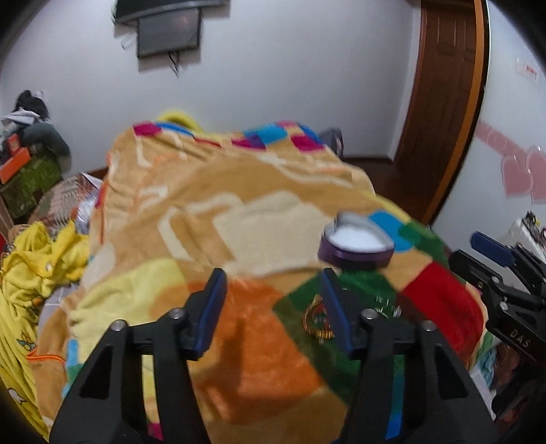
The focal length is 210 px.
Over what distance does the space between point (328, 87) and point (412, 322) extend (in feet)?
5.425

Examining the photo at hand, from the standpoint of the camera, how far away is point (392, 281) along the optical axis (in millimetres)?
229

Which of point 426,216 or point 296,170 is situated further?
point 426,216

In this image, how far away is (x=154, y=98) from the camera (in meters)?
1.028

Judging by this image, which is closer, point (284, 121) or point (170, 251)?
point (170, 251)

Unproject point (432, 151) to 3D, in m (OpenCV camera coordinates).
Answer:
(1.450, -0.628, 1.432)

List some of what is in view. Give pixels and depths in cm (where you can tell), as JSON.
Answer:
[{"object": "open heart-shaped purple box", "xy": [357, 246]}, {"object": "colourful blanket", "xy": [212, 219], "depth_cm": 31.2}]

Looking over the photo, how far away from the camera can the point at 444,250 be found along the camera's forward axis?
0.292 m

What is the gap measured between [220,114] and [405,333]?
4.891ft

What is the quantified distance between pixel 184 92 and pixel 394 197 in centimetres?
176.5

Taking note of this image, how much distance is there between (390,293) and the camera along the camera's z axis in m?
0.216

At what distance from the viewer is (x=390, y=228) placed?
323 mm

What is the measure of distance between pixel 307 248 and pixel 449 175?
3.708 feet

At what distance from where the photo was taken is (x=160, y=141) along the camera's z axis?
531mm

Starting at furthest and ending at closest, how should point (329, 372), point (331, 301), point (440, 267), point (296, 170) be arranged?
1. point (296, 170)
2. point (440, 267)
3. point (329, 372)
4. point (331, 301)

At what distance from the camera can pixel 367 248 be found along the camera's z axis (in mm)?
235

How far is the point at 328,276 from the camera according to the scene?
0.343 ft

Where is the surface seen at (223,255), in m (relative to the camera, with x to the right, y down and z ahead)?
(-0.064, 0.045, 0.260)
